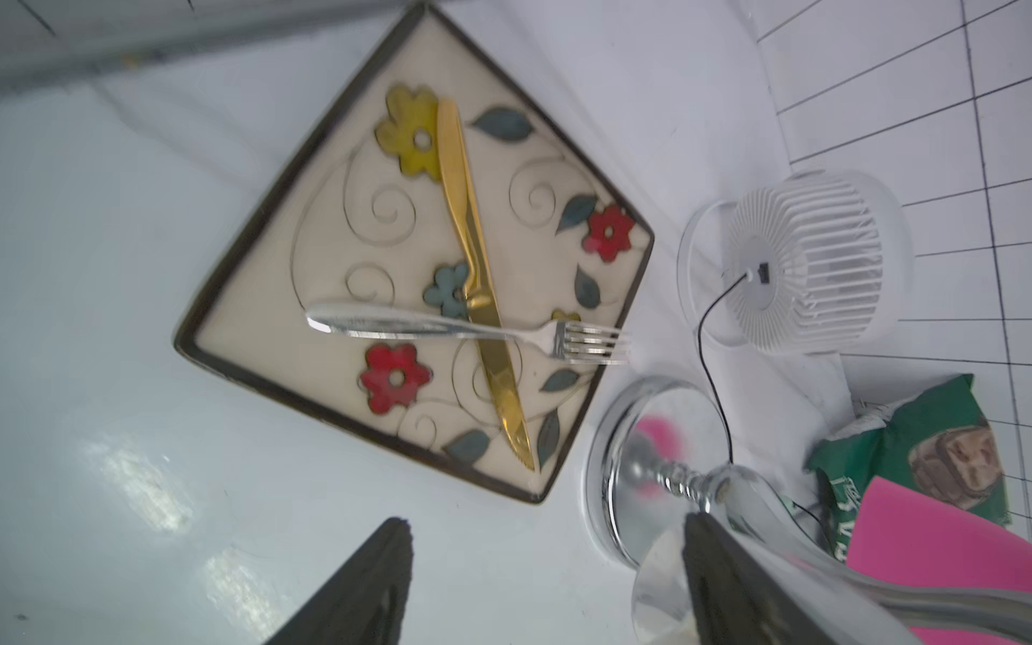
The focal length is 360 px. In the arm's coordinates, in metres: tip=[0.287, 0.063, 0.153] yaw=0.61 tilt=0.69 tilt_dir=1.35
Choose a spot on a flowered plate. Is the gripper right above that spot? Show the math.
Flowered plate: at (335, 251)
Where the gripper would land: (402, 408)
Gap right in the picture ~ -0.034 m
Gap up in the picture ~ 0.084 m
Picture right, in the arm's axes = (cos(yaw), sin(yaw)) = (cos(0.61), sin(0.61)) = (0.820, 0.573)
Picture up, in the arm's axes = (-sin(yaw), cos(yaw)) = (-0.573, 0.820)
Move = gap right * picture right + gap up * picture up = -0.034 * (0.820, 0.573) + 0.084 * (-0.573, 0.820) = (-0.076, 0.049) m
Goal = tip + move = (0.287, 0.063) + (-0.076, 0.049) = (0.211, 0.112) m
Distance to move = sqrt((-0.076)**2 + 0.049**2) = 0.090 m
Lined up (within 0.02 m)? 0.090 >= 0.02, so no
